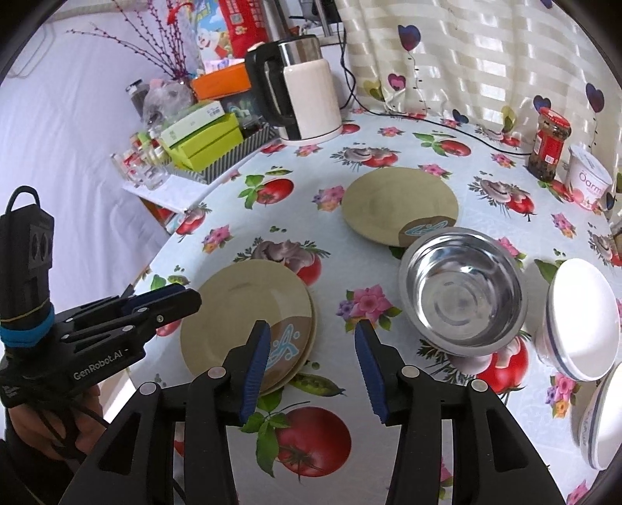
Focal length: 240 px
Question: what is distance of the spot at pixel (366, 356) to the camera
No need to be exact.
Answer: 10 cm

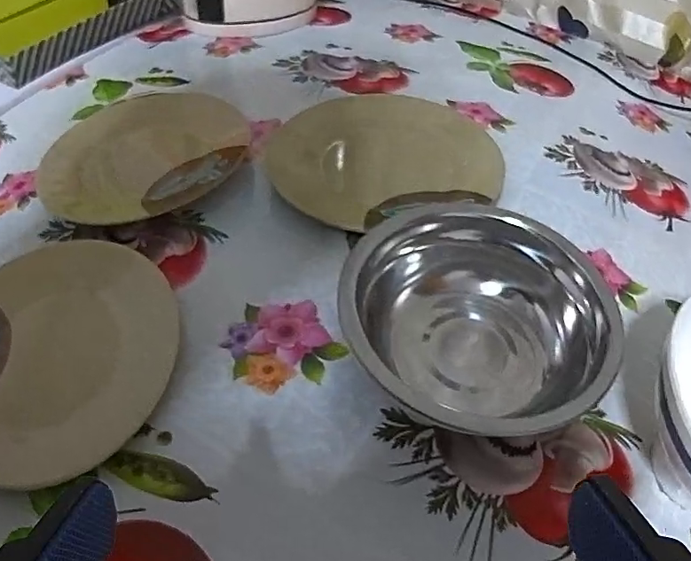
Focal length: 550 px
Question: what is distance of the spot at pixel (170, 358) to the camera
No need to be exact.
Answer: 24 cm

